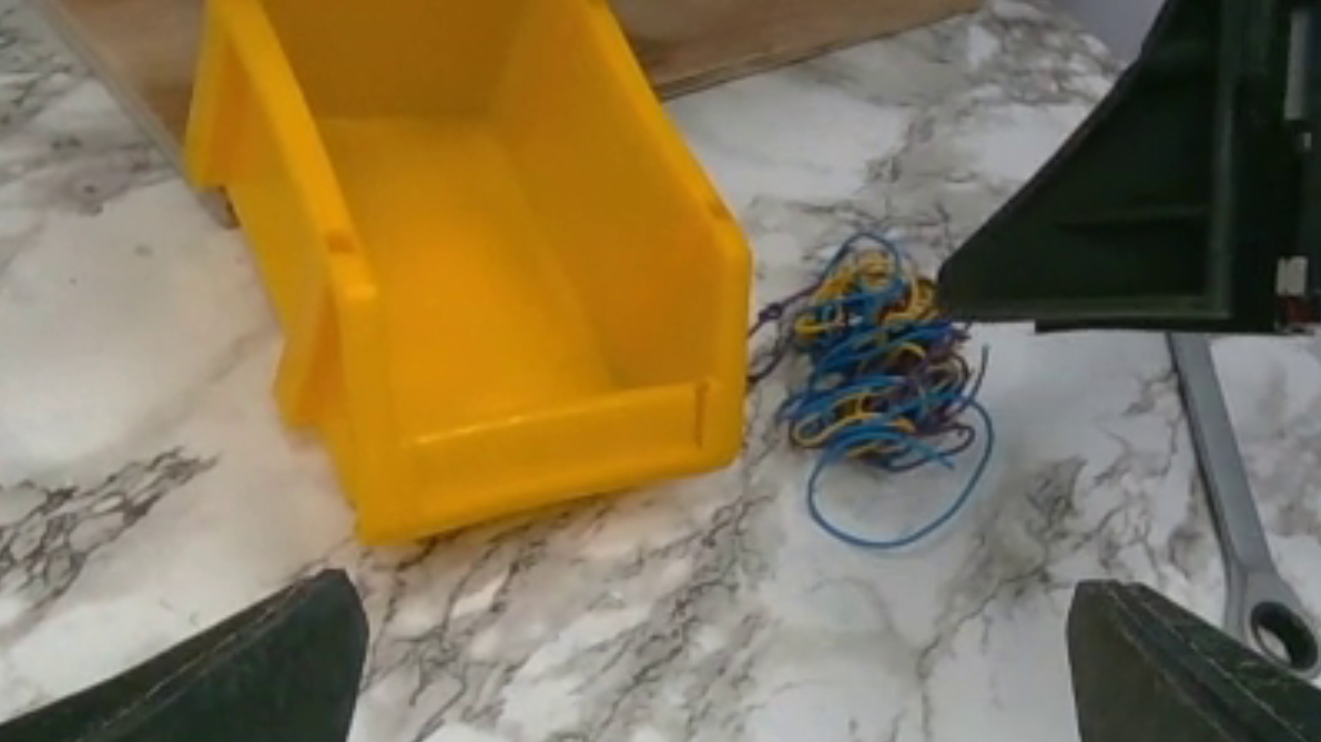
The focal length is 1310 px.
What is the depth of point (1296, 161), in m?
0.30
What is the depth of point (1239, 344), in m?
0.59
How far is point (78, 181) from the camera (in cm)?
40.4
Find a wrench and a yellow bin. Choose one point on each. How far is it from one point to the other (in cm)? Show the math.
Wrench: at (1269, 620), depth ~ 47.6 cm
Yellow bin: at (497, 254), depth ~ 43.8 cm
Difference in the image plane ~ 30.3 cm
Depth difference = 47.6 - 43.8 = 3.8 cm
Distance = sqrt(difference in the image plane**2 + depth difference**2) = sqrt(30.3**2 + 3.8**2) = 30.5 cm
